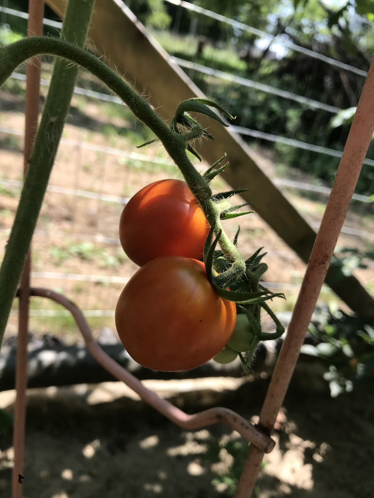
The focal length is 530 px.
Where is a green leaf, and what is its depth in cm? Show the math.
Position in the image: (202, 109)
Opposite edges: (178, 105), (234, 118)
Size in pixels = sqrt((234 - 178)**2 + (118 - 105)**2) = 57 px
Physical size ~ 2.8 cm
Depth = focal length * physical size / size in pixels = 530 * 2.8 / 57 = 26.0 cm
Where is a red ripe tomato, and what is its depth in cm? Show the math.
Position in the image: (173, 315)
Opposite edges: (126, 285), (222, 347)
Size in pixels = sqrt((222 - 126)**2 + (347 - 285)**2) = 114 px
Physical size ~ 5.4 cm
Depth = focal length * physical size / size in pixels = 530 * 5.4 / 114 = 25.1 cm
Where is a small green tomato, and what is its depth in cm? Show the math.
Position in the image: (241, 334)
Opposite edges: (239, 351), (244, 314)
Size in pixels = sqrt((244 - 239)**2 + (351 - 314)**2) = 37 px
Physical size ~ 1.9 cm
Depth = focal length * physical size / size in pixels = 530 * 1.9 / 37 = 27.2 cm
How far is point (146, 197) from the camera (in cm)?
28.4
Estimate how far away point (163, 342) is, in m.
0.249
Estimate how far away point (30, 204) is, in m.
0.312
